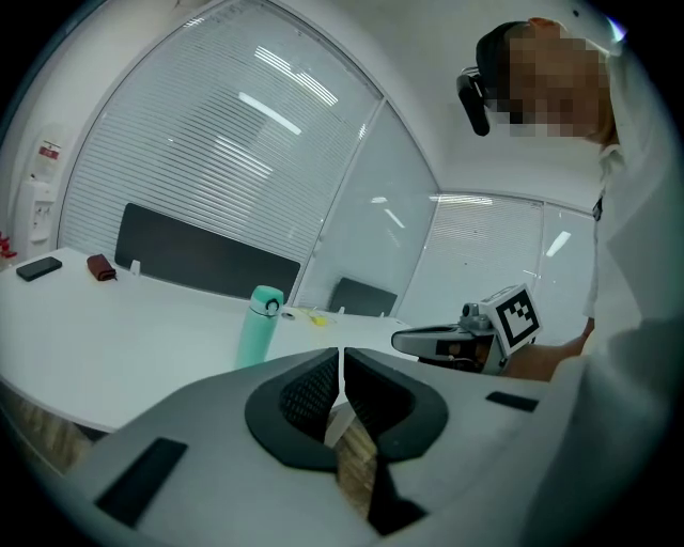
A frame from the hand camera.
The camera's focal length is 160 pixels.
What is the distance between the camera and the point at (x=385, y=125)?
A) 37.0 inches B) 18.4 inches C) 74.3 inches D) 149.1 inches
A

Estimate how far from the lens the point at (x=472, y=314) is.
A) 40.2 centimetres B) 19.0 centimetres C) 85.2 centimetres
B

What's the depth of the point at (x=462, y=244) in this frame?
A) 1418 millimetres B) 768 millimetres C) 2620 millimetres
A

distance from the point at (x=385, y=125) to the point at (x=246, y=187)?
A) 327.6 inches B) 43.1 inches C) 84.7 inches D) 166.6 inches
B

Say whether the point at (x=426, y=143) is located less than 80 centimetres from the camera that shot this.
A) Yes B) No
B

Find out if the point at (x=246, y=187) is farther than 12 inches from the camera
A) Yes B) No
A

